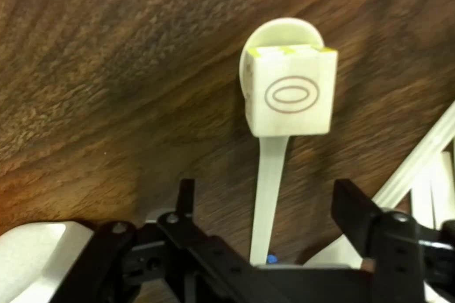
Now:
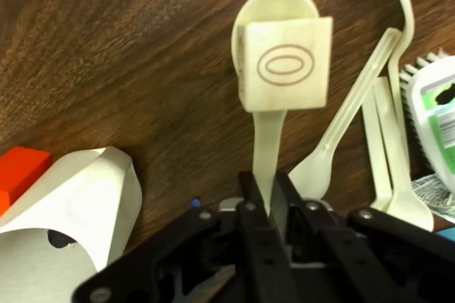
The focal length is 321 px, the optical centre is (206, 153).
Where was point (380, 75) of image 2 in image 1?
[443, 152]
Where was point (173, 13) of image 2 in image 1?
[163, 56]
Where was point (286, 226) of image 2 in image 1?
on the gripper
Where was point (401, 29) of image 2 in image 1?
out of view
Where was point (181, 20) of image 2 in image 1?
[174, 66]
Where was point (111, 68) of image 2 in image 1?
[74, 123]
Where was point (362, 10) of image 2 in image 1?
[428, 66]
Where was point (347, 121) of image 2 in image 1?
[391, 205]
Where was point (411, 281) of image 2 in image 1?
on the gripper
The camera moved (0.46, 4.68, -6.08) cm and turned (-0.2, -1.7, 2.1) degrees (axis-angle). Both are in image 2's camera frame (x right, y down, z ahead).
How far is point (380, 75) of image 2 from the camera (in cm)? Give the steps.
In image 1: (443, 152)
Lens distortion: small
Without the rotation = (443, 152) rotated by (0.2, 1.7, -2.1) degrees = (458, 142)
Shift in x = 458 - 380 = 78 px
Pixels from centre = 458 - 206 = 252 px
Depth = (focal length * move right - pixels from centre * move ahead) / shift = (321 * 0.46 - 252 * (-6.08)) / 78 = (147.66 - (-1532.16)) / 78 = 1679.82 / 78 = 21.5 cm
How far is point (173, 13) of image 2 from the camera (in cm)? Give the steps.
In image 1: (163, 56)
Lens distortion: small
Without the rotation = (163, 56) rotated by (0.2, 1.7, -2.1) degrees = (169, 57)
Shift in y = 57 - 13 = 44 px
Pixels from centre = 57 - 153 = -96 px
Depth = (focal length * move down - pixels from centre * move ahead) / shift = (321 * 4.68 - (-96) * (-6.08)) / 44 = (1502.28 - 583.68) / 44 = 918.6 / 44 = 20.9 cm
